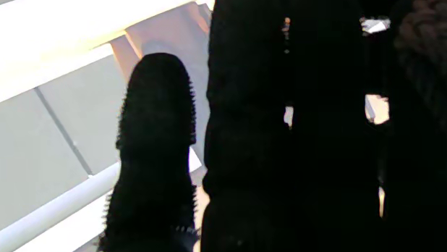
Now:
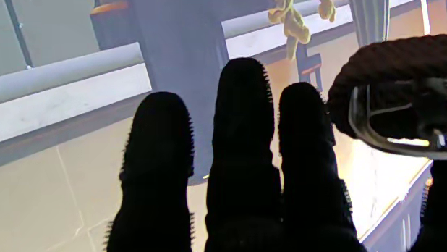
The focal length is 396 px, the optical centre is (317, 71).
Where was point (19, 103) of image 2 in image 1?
[89, 209]
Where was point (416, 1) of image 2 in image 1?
out of view
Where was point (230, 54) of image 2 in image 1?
hidden
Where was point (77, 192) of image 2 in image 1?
out of view
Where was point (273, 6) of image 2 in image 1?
hidden
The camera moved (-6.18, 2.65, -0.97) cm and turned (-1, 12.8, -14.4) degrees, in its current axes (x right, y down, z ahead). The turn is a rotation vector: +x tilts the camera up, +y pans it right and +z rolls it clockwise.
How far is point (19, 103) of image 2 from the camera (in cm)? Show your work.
Match in image 1: (89, 209)
Lens distortion: small
Corrected for the turn = (89, 209) rotated by (1, -12.8, 14.4) degrees = (-81, 142)
Disparity in x = -81 - 19 = -100 px
Pixels from centre = -81 - 317 = -398 px
Depth = (focal length * move right - pixels from centre * move ahead) / disparity = (396 * (-6.18) - (-398) * (-0.97)) / (-100) = (-2447.28 - 386.06) / (-100) = -2833.34 / (-100) = 28.3 cm
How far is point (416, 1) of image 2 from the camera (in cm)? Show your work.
Match in image 1: out of view, so can't triangulate
Estimated depth ≈ 74.0 cm
